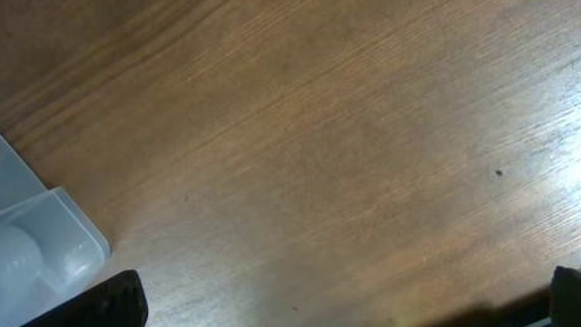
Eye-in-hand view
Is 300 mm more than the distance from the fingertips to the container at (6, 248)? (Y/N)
N.
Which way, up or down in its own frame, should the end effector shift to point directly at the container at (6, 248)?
Down.
